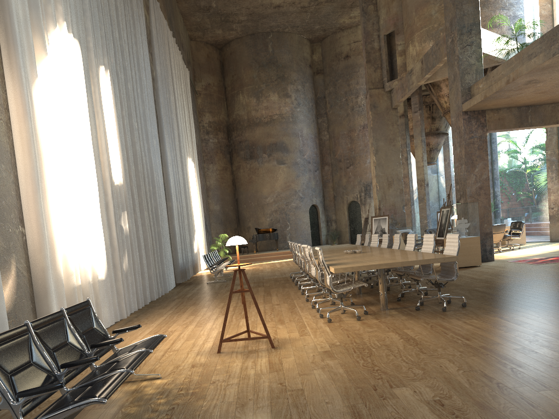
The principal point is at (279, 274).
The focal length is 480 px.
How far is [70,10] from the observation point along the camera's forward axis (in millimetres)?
7002

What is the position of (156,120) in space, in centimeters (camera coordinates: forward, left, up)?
(1360, 349, 437)

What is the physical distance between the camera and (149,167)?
37.2ft

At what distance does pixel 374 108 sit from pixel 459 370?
54.8ft

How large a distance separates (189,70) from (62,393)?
22.4 metres

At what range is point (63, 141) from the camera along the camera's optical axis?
6341 millimetres

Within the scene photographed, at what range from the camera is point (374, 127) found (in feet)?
62.0

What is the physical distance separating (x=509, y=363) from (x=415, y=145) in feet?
51.5

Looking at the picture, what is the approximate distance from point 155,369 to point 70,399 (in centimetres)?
193

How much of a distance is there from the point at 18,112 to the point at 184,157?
478 inches

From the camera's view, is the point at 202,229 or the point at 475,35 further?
the point at 202,229

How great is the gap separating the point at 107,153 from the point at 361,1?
14839 millimetres

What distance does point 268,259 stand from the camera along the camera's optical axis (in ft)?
76.0

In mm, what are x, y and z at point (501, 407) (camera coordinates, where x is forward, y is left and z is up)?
(3147, -1456, -873)

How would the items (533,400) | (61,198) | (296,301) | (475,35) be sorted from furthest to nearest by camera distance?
(475,35) > (296,301) > (61,198) > (533,400)

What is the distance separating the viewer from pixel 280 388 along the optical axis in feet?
13.0

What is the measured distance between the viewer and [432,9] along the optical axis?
15267 millimetres

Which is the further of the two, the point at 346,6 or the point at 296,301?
the point at 346,6

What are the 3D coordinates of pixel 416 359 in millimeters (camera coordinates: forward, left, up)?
(4394, -1257, -783)

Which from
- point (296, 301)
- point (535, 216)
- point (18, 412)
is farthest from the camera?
point (535, 216)

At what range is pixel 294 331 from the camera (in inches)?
242

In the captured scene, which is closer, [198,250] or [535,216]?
[198,250]

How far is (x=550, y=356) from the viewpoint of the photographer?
4.11 meters
